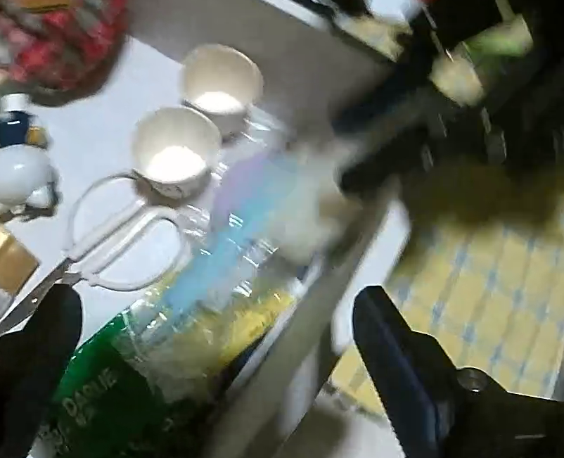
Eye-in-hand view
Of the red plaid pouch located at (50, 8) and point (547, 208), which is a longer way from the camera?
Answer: point (547, 208)
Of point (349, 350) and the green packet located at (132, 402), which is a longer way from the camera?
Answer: point (349, 350)
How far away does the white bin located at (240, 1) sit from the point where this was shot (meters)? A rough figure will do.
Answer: 0.22 m
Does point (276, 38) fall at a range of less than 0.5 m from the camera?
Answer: yes
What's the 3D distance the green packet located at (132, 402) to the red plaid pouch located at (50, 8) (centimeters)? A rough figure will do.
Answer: 26 cm
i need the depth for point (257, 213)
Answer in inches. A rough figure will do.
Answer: 8 in
